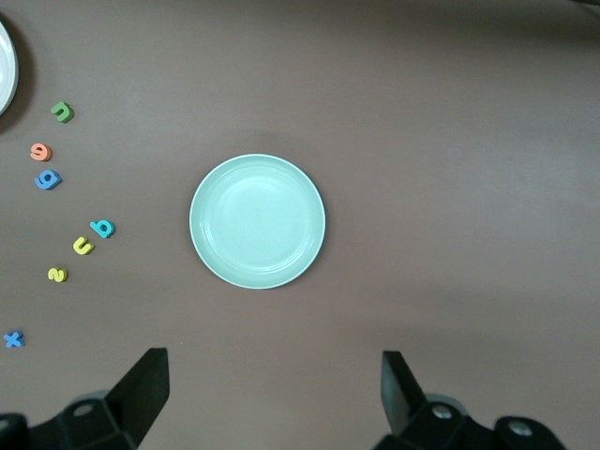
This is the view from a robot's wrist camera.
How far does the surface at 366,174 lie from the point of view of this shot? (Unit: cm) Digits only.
54
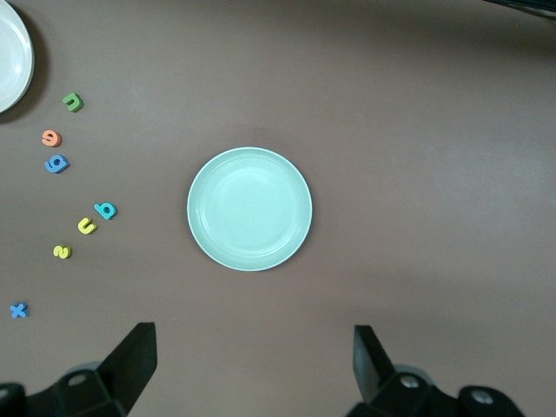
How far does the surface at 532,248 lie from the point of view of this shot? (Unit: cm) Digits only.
55
